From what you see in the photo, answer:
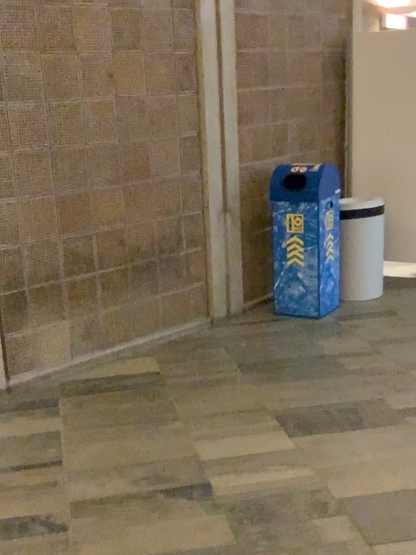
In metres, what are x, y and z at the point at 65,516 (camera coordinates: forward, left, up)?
(3.28, 0.56, -0.95)

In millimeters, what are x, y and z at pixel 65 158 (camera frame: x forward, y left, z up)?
(4881, 815, 682)

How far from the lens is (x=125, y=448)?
3.88 meters

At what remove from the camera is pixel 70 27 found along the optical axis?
4824 millimetres

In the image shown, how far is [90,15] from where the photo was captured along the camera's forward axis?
492cm

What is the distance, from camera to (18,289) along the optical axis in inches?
187

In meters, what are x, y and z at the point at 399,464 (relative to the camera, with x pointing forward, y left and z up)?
(3.59, -0.83, -0.80)

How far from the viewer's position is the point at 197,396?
14.7 ft

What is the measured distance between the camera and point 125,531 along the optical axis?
3.14 meters

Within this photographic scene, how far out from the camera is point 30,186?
4734 millimetres

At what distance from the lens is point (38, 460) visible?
379 cm

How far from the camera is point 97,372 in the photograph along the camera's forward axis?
4.86m
